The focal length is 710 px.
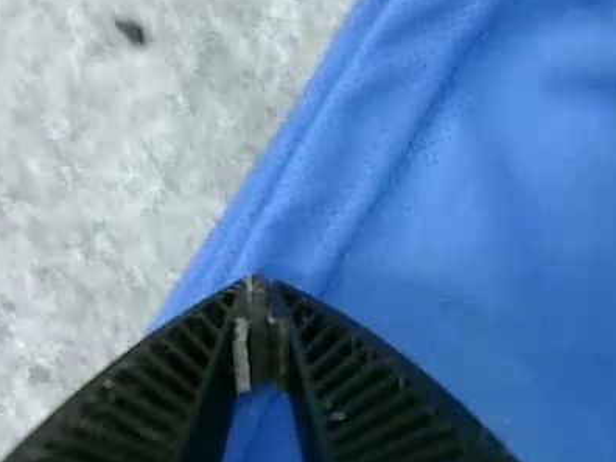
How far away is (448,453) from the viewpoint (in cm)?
8.6

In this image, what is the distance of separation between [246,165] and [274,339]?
3.5 centimetres

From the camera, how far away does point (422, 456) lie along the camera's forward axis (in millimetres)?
86

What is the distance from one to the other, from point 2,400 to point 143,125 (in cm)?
6.3

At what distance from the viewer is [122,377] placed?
0.324 ft

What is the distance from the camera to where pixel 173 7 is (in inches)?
4.93

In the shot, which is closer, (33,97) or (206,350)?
(206,350)

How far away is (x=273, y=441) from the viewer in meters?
0.14

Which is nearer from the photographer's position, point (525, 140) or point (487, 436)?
point (487, 436)

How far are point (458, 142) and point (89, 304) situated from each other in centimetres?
7.6

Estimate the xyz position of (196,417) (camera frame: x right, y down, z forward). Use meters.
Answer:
(-0.014, 0.024, 0.093)

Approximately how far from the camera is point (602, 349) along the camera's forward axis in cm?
13.5

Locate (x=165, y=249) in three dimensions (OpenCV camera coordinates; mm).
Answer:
(-27, 4, 136)

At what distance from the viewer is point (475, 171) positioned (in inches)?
4.95

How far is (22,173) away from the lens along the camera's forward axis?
0.433 feet

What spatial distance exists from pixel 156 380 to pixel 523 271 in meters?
0.07

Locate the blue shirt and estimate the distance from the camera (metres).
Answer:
(563, 176), 0.126 metres
